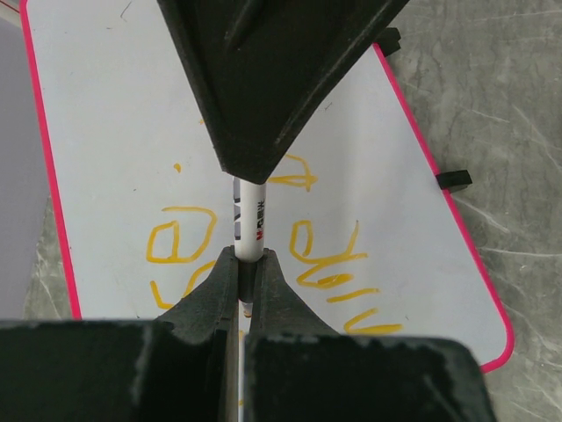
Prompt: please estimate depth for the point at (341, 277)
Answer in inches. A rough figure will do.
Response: Approximately 11 in

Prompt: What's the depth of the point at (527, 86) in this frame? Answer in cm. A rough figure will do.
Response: Approximately 33 cm

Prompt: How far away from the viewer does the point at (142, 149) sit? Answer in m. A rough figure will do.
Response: Approximately 0.29 m

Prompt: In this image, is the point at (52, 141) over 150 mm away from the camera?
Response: Yes

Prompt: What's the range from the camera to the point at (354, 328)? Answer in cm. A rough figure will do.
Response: Approximately 27 cm

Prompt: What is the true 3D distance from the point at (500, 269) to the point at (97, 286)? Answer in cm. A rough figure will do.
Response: Approximately 31 cm

